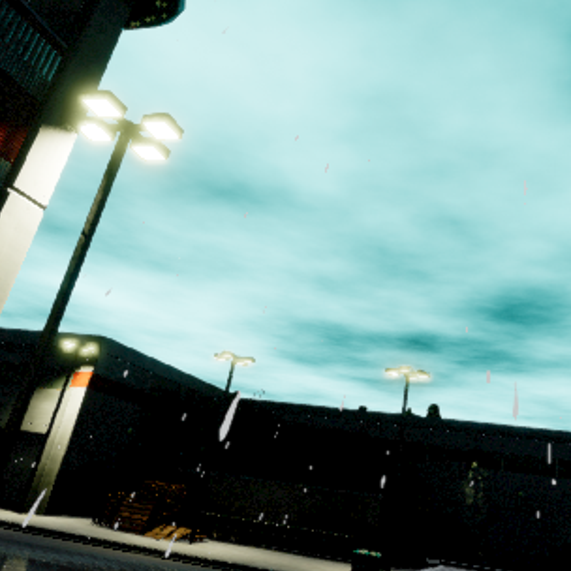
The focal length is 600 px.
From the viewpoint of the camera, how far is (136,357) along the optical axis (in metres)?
47.7

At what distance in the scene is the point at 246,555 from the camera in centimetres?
3416

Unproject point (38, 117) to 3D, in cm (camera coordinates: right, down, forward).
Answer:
(-493, -357, 1274)

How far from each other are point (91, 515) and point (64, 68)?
3855 cm

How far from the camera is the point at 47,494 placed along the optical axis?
4160 centimetres

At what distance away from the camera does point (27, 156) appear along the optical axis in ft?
40.9

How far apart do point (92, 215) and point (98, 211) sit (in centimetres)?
14

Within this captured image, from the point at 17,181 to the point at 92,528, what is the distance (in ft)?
96.3

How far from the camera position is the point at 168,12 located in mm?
14998

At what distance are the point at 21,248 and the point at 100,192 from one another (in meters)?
1.87

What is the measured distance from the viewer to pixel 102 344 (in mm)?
44248

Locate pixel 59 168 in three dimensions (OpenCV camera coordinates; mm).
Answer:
(-4639, -2622, 13237)

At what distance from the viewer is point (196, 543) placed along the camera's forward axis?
121ft

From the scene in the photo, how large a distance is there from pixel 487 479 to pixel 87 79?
4907 centimetres

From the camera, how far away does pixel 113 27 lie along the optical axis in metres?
14.2

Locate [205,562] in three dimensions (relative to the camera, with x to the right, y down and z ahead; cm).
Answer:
(-319, 1188, 2996)

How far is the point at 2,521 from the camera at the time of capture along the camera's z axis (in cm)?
3466
